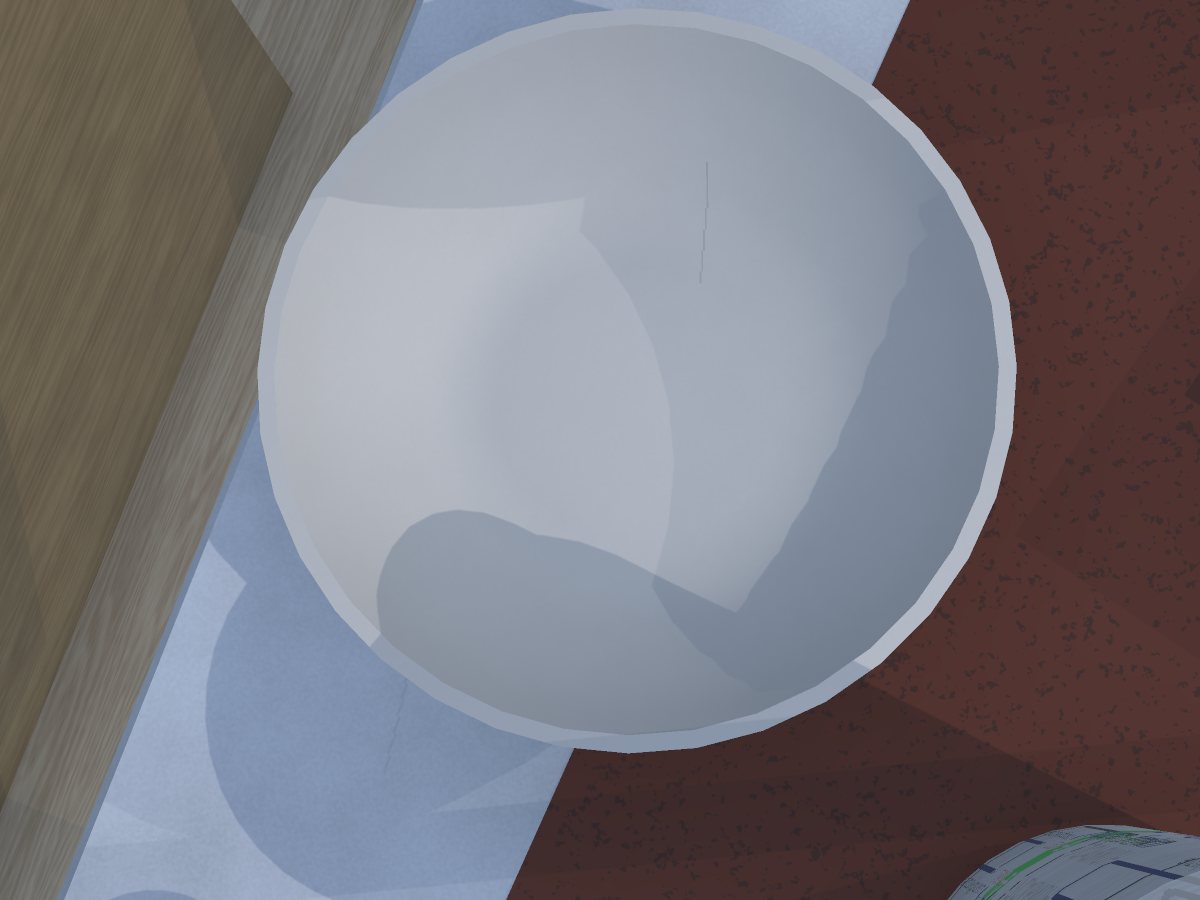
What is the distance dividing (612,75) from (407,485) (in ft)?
0.276

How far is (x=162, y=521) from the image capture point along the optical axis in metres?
1.198

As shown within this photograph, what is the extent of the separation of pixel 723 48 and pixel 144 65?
0.735 meters

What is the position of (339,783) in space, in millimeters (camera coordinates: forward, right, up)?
(350, -48, -62)

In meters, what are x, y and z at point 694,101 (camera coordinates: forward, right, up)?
(0.347, 0.017, 0.064)

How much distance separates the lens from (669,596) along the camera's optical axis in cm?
34.6

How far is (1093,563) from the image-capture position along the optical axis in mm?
346

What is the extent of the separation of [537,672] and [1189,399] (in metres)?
0.131

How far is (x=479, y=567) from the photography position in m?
0.346

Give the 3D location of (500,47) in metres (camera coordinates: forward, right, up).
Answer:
(0.337, -0.018, 0.072)

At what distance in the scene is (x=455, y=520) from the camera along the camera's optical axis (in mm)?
349

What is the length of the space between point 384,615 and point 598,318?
0.072 m

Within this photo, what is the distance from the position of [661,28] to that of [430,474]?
0.091 metres

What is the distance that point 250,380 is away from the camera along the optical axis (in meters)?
1.210

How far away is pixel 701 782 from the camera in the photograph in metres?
0.345

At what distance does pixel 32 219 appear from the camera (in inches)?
37.17

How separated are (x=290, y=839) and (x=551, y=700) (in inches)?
2.44

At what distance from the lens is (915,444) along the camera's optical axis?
0.337 metres
